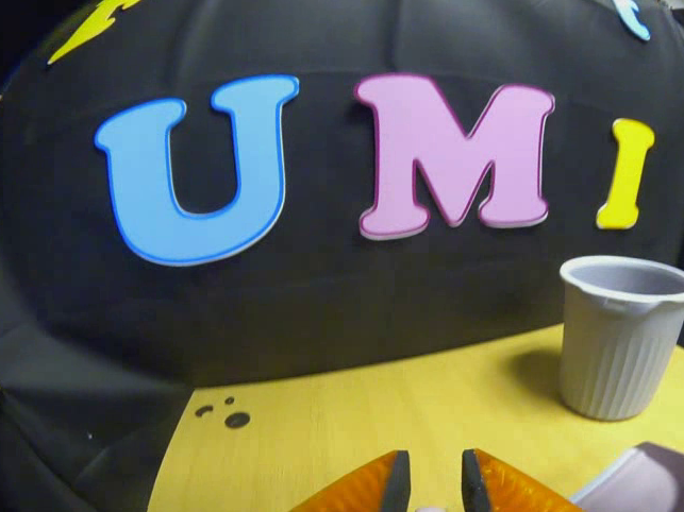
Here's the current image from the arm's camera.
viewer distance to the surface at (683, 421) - 0.255 m.
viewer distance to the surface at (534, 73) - 0.458 m.
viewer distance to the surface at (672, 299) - 0.257 m.
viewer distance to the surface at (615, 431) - 0.307 m.
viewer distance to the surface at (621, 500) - 0.189 m.
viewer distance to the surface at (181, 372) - 0.582 m.
